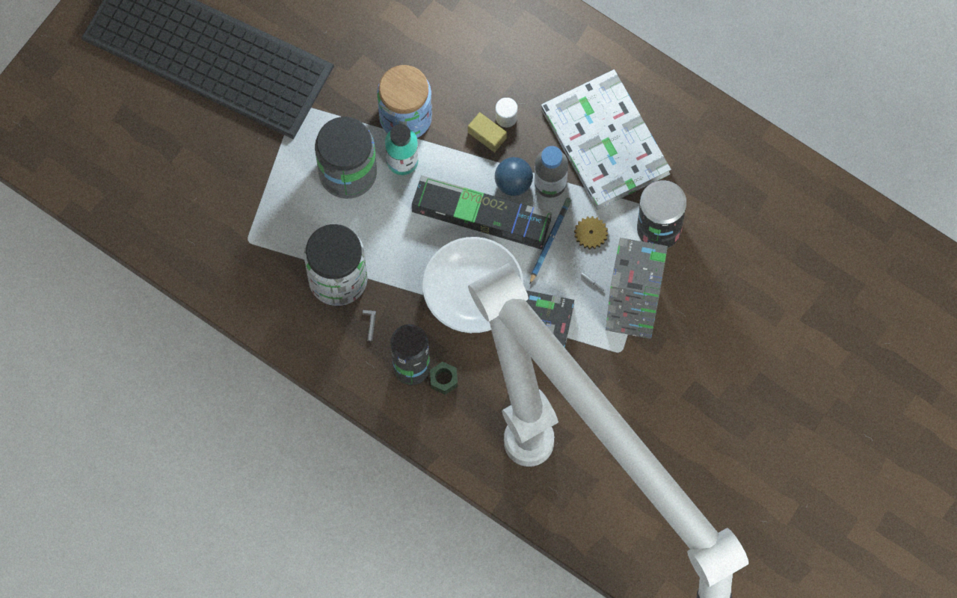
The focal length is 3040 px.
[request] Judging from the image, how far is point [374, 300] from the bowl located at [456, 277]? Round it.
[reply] Just about 12 centimetres.
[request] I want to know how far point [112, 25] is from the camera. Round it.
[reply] The depth is 455 centimetres.
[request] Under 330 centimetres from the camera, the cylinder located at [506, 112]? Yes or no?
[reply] no
